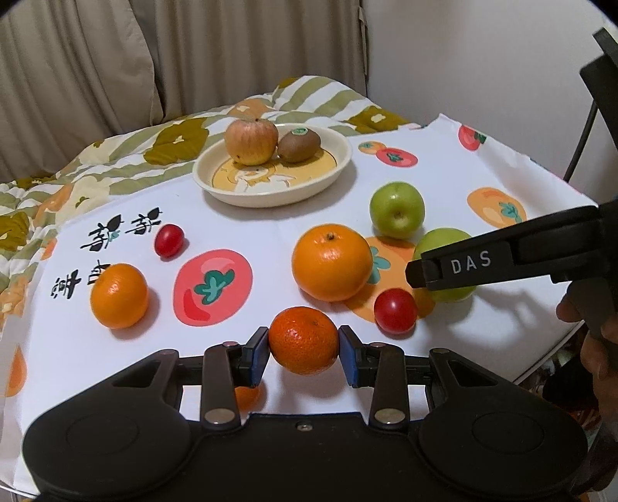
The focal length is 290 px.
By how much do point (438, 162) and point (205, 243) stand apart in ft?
1.085

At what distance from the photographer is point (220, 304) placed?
0.754 feet

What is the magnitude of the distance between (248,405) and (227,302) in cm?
9.4

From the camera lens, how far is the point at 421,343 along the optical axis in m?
0.193

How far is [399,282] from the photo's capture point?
231 millimetres

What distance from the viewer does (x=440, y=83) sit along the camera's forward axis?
2.720 ft

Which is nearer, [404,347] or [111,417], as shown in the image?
[111,417]

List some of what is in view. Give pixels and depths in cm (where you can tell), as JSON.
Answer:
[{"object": "plate", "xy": [270, 192]}, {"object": "mandarin", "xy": [303, 340], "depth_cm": 13.2}]

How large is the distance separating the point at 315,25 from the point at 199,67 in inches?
23.44

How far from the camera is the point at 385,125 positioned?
2.653 ft

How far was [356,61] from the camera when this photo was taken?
1167mm

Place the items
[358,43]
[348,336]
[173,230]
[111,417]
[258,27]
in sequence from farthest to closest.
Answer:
[358,43], [258,27], [173,230], [348,336], [111,417]

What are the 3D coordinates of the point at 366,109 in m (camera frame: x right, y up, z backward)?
(0.223, 0.571, -0.910)

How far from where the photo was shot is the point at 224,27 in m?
0.918

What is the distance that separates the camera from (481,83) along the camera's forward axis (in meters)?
0.655

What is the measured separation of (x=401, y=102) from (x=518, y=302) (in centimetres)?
122.0

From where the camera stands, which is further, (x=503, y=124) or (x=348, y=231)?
(x=503, y=124)

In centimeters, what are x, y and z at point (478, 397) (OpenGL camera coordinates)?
(4.7, -3.5, -6.1)
